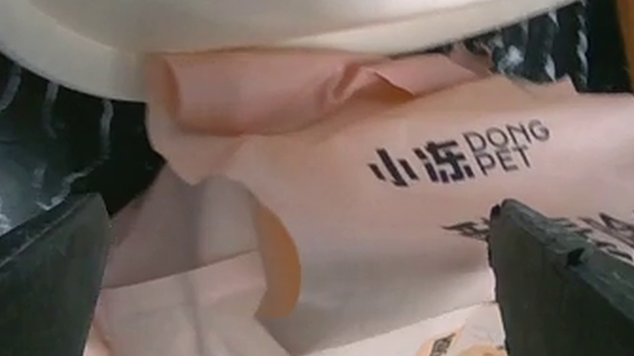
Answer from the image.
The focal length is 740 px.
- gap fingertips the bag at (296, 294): 20 millimeters
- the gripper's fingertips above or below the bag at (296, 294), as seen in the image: above
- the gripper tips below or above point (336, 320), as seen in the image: above
